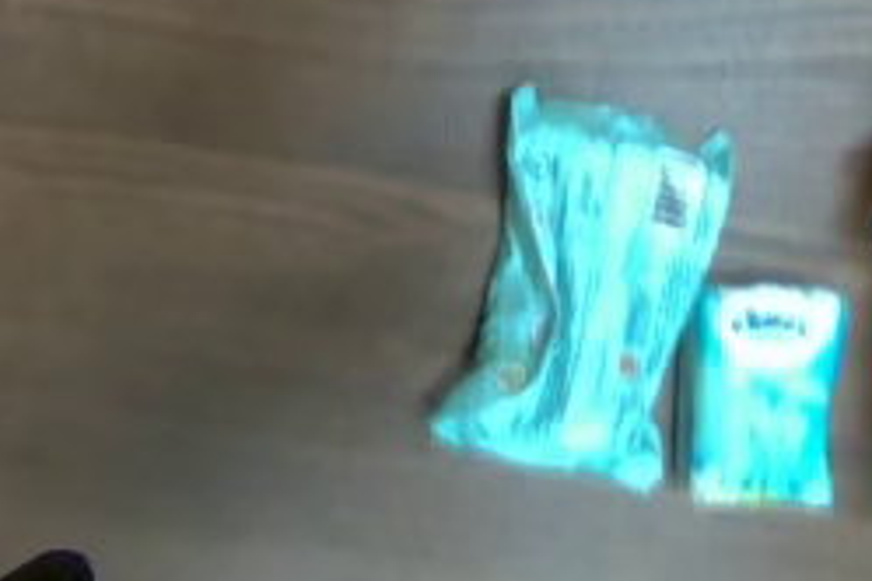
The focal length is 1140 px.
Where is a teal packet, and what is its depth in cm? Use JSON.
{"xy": [618, 197], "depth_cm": 37.7}
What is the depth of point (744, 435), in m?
0.381
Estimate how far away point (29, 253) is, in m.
0.387
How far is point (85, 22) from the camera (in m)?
0.381
